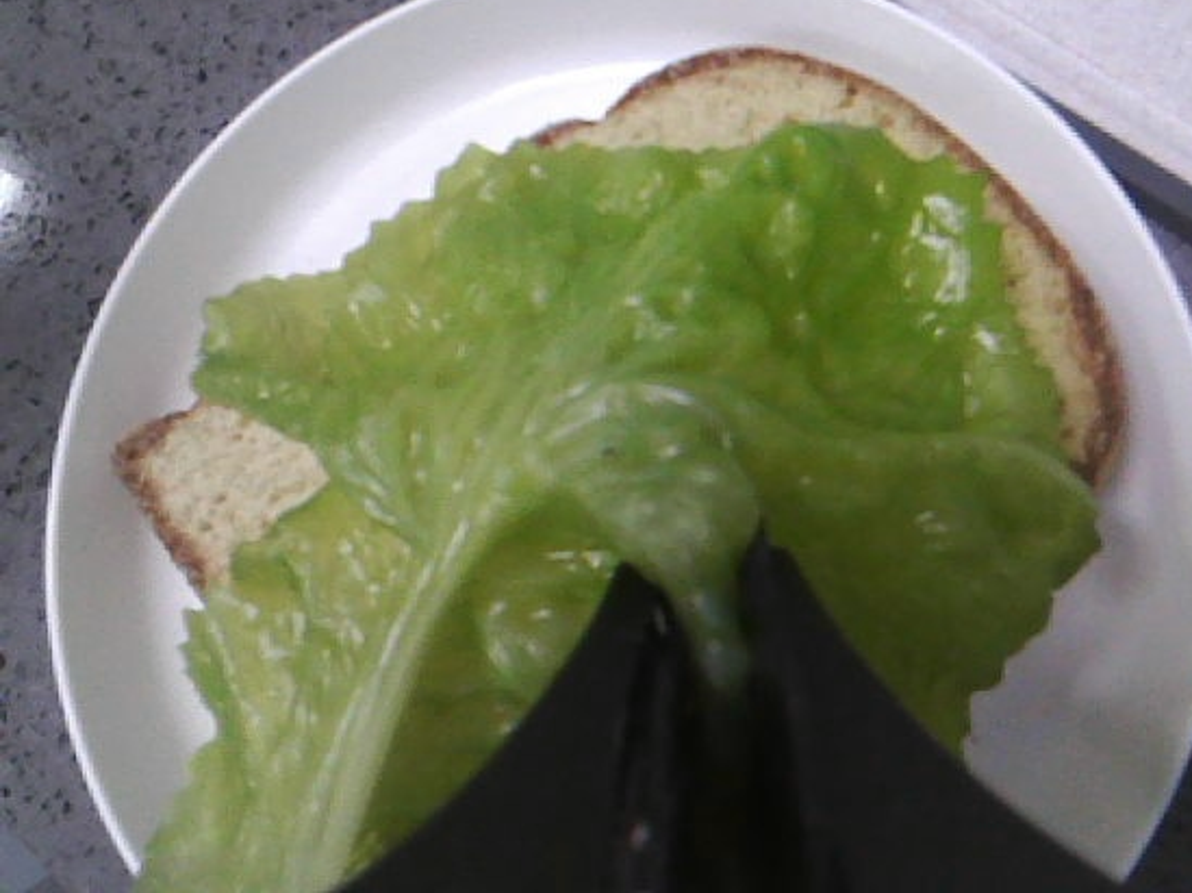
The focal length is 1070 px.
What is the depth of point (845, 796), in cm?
7.0
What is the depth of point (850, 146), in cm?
14.9
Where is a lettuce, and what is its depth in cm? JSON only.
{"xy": [591, 361], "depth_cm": 12.3}
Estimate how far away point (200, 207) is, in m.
0.186
